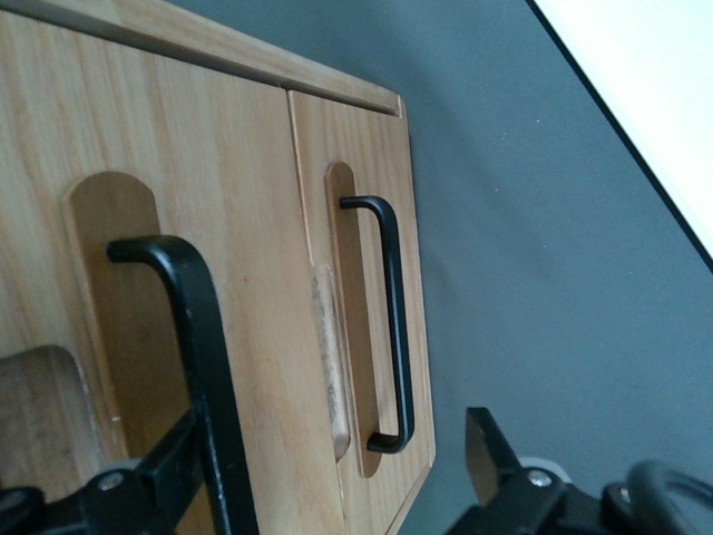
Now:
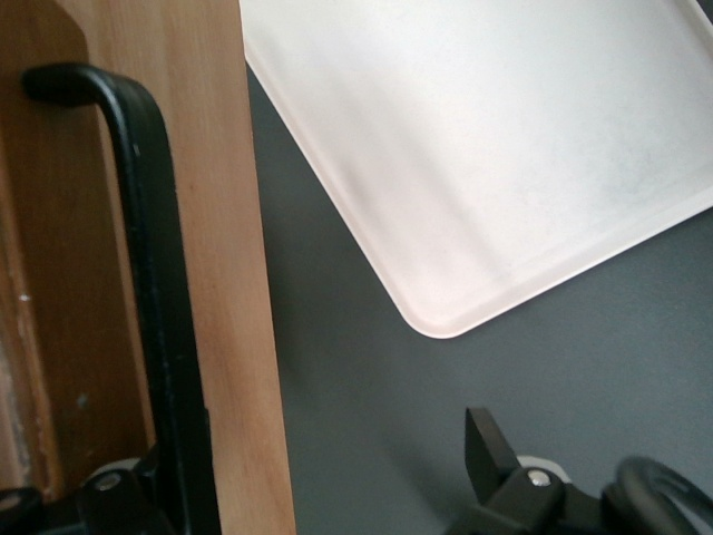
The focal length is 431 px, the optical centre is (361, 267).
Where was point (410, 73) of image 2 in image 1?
out of view
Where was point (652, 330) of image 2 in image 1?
out of view
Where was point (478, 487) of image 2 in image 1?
on the gripper
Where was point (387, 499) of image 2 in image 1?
out of view
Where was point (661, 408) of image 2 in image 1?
out of view
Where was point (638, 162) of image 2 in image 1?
out of view
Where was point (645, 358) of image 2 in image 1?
out of view
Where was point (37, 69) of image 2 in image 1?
moved
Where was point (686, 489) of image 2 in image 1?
on the gripper
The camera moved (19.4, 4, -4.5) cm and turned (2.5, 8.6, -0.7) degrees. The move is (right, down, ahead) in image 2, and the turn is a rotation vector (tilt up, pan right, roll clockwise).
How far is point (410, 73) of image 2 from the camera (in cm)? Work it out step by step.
Match in image 1: out of view, so can't triangulate
Depth by eye: about 32.8 cm
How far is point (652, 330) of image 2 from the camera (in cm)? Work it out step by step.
Match in image 1: out of view, so can't triangulate
Depth by eye: about 30.9 cm
